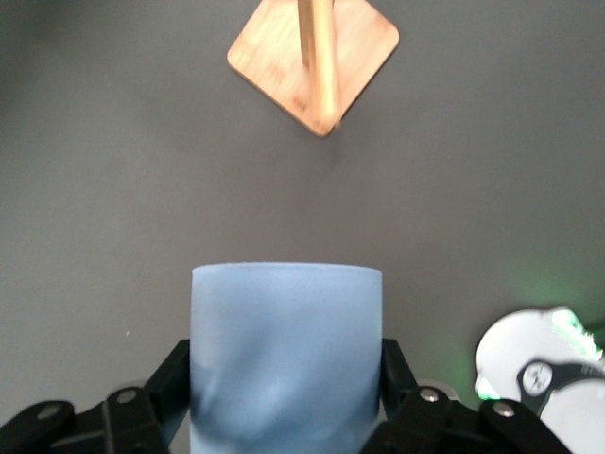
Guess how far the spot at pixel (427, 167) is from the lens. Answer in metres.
Its depth is about 0.505 metres.
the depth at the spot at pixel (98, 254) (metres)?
0.543 metres or so.
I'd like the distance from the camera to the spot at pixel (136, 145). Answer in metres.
0.500 metres, roughly.
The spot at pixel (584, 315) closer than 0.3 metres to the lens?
Nope.
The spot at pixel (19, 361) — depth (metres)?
The camera is 0.593 metres from the spot at pixel (19, 361).
